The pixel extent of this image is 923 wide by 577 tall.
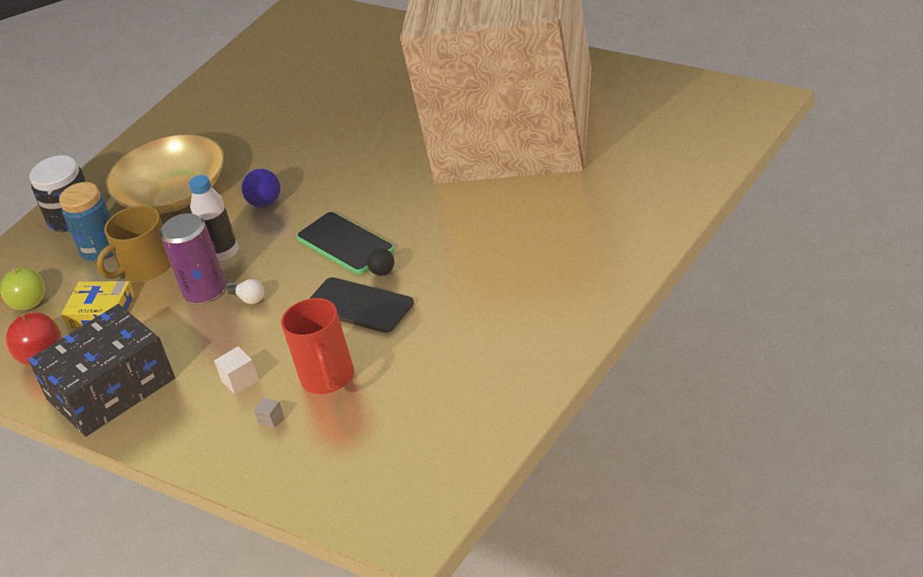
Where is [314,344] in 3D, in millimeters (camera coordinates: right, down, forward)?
(-191, 73, 2208)

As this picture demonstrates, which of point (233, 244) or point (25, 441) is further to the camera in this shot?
point (25, 441)

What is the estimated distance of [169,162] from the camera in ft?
8.960

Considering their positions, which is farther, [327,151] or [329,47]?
[329,47]

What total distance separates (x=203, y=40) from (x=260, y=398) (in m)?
2.374

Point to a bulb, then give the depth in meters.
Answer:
(246, 291), 2.414 meters

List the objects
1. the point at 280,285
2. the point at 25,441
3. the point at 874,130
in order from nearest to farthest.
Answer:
the point at 280,285
the point at 25,441
the point at 874,130

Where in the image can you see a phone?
(342, 241)

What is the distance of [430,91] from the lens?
2474 mm

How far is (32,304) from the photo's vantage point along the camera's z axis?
8.203ft

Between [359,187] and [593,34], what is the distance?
1.681 m

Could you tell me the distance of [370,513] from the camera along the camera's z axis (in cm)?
208.2

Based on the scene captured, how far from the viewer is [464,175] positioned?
256.8cm

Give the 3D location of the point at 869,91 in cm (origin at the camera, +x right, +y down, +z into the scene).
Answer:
(90.9, -43.7, 376.8)

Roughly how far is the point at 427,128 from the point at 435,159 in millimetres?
58

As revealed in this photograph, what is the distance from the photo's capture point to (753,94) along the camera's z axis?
102.85 inches

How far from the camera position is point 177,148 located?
107.56 inches

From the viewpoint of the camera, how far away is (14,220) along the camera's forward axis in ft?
13.082

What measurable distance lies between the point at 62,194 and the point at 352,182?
0.439 metres
